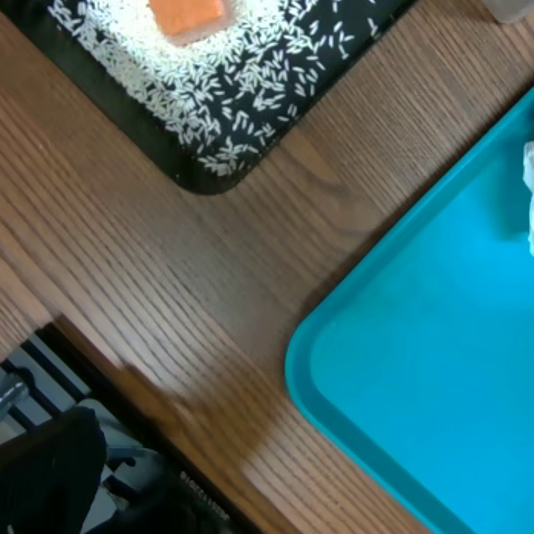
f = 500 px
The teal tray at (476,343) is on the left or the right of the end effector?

right

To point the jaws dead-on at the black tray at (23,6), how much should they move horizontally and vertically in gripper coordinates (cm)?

18.3 to the left / 7.8 up

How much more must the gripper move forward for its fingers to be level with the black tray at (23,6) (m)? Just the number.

0.249

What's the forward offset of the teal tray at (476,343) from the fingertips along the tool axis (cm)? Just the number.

19.2

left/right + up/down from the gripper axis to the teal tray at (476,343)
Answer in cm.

8.8 to the right / 11.7 down

